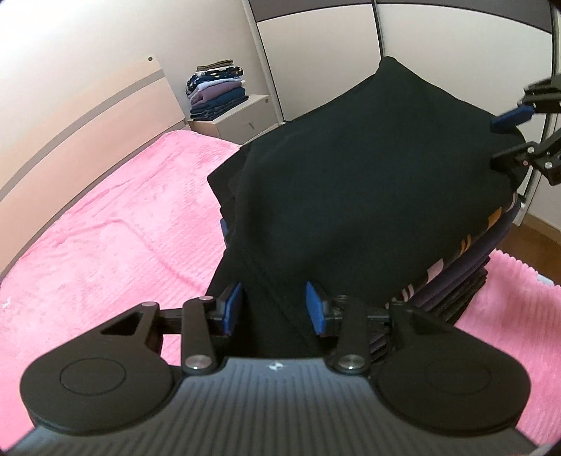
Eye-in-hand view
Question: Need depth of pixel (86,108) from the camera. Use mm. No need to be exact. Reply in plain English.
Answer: Estimated at 867mm.

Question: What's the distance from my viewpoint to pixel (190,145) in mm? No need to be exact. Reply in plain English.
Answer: Its depth is about 1036mm.

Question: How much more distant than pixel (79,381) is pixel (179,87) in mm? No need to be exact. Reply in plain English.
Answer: Just about 1116mm.

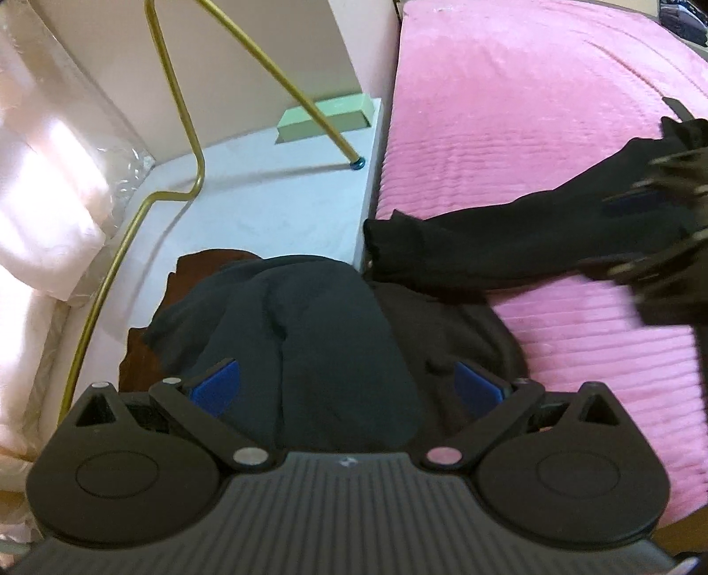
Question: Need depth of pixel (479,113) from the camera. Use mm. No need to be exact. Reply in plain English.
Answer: Estimated at 524mm.

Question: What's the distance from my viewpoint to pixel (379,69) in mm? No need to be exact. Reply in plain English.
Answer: Its depth is about 682mm.

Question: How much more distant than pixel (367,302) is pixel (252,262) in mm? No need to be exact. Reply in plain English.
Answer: Just about 95mm.

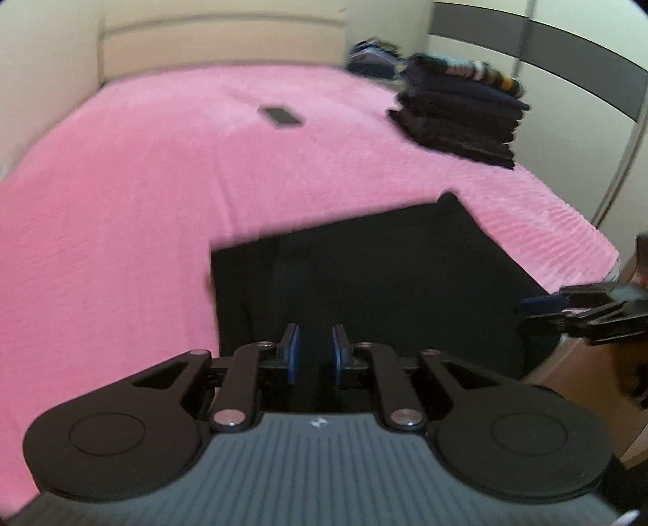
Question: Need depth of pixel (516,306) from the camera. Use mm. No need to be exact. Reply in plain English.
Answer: Estimated at 258mm.

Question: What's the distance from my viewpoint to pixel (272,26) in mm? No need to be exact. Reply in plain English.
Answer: Its depth is about 1342mm.

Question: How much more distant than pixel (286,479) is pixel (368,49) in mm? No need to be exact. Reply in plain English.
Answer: Just about 1521mm.

